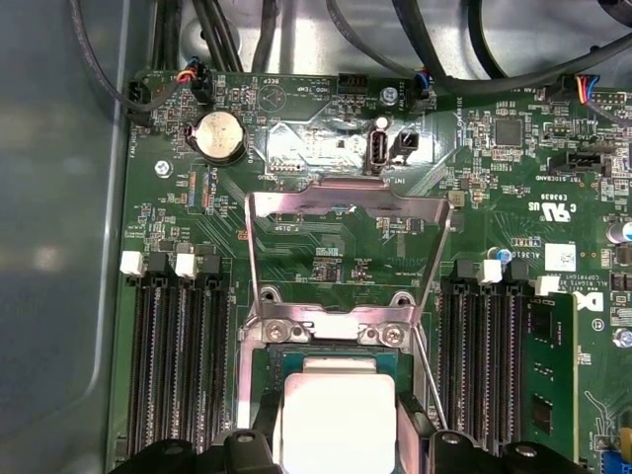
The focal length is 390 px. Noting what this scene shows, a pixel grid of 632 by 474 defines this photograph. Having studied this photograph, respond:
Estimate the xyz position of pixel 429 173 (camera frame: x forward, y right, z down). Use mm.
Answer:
(166, 48, -29)

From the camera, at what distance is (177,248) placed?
0.163m

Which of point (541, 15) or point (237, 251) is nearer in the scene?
point (237, 251)

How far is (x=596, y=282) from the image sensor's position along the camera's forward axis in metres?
0.162

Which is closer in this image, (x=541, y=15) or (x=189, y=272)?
(x=189, y=272)

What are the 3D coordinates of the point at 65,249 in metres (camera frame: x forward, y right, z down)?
(0.132, -0.085, 0.003)

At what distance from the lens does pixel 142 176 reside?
165 millimetres

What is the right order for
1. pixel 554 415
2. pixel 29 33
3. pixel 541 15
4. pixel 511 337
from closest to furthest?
pixel 29 33 → pixel 554 415 → pixel 511 337 → pixel 541 15

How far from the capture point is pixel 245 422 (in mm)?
156

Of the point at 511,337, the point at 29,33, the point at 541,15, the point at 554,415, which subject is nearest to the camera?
the point at 29,33

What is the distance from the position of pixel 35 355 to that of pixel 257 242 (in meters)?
0.084

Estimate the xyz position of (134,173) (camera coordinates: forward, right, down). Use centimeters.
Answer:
(16.5, -7.7, -2.9)

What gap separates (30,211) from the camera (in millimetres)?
114

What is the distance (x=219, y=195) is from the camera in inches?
6.47

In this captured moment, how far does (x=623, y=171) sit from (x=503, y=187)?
5.3 cm

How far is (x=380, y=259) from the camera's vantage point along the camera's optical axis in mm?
163

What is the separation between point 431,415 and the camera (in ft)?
0.509

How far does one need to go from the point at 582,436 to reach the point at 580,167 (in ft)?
0.361

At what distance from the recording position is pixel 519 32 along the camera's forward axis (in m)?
0.184

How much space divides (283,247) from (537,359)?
0.107 metres

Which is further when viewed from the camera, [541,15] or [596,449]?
[541,15]

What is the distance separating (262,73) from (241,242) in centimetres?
7.4

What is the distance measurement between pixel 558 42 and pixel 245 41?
0.491ft
